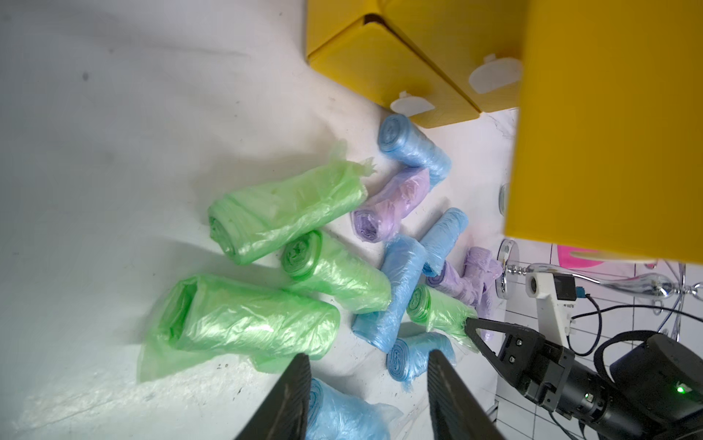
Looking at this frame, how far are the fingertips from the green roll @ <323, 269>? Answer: About 83 mm.
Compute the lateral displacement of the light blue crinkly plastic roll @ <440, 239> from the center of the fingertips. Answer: 103 mm to the right.
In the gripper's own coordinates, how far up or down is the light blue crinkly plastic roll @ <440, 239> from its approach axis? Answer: 79 mm down.
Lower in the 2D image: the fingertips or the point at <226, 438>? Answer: The point at <226, 438>.
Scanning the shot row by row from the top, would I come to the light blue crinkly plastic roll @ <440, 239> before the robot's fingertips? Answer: Yes.
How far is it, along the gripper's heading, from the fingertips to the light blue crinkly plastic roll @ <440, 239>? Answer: About 217 mm.
